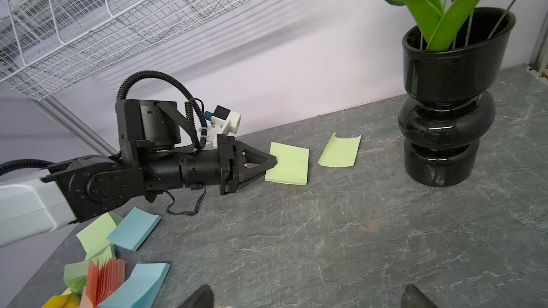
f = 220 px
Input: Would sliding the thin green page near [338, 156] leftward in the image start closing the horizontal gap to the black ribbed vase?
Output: No.
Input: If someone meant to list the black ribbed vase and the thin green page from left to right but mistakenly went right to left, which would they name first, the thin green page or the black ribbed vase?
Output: The black ribbed vase.
